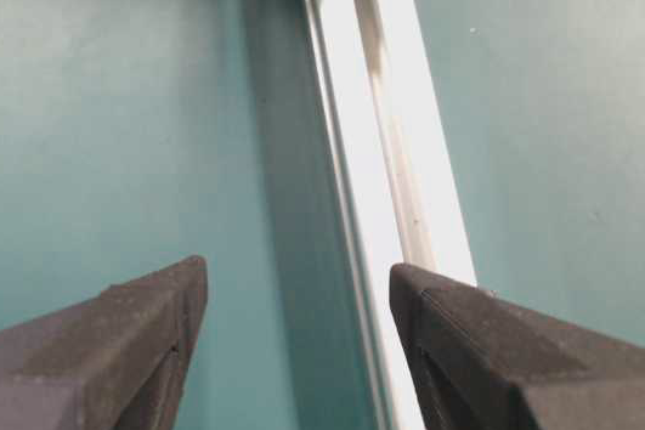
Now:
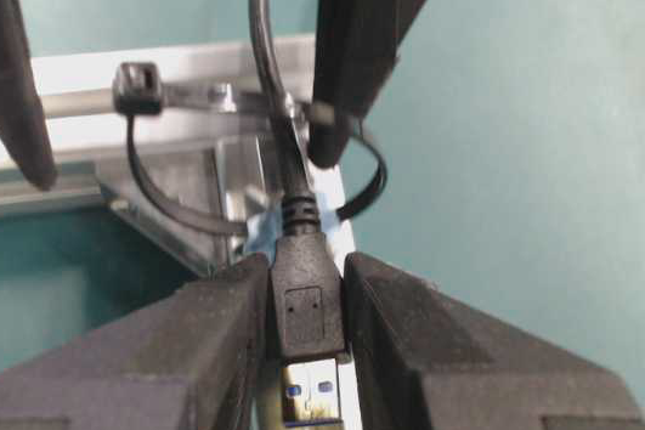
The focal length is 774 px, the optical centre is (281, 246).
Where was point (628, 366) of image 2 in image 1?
[587, 18]
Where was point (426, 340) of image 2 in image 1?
on the gripper
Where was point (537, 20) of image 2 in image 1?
out of view
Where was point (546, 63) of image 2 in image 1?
out of view
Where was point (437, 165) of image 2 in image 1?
out of view
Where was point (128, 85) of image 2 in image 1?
out of view
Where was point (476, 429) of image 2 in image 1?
on the gripper
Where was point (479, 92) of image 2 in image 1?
out of view
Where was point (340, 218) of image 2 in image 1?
out of view
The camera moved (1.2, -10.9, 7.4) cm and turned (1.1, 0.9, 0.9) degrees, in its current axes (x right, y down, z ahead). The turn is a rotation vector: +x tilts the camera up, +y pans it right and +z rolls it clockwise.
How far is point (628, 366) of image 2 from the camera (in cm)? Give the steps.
Match in image 1: (587, 18)
Lens distortion: small
Without the rotation = (587, 18) rotated by (-1.1, -0.9, -0.9) degrees = (568, 31)
Parallax in y = 31 - 366 = -335 px
Pixels from centre = 31 - 246 = -215 px
Depth = (focal length * move down - pixels from centre * move ahead) / parallax = (774 * (-10.9) - (-215) * 7.4) / (-335) = (-8436.6 - (-1591)) / (-335) = -6845.6 / (-335) = 20.4 cm
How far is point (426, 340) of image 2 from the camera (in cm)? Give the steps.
Match in image 1: it moves with the camera, so can't triangulate
Depth: about 8.2 cm
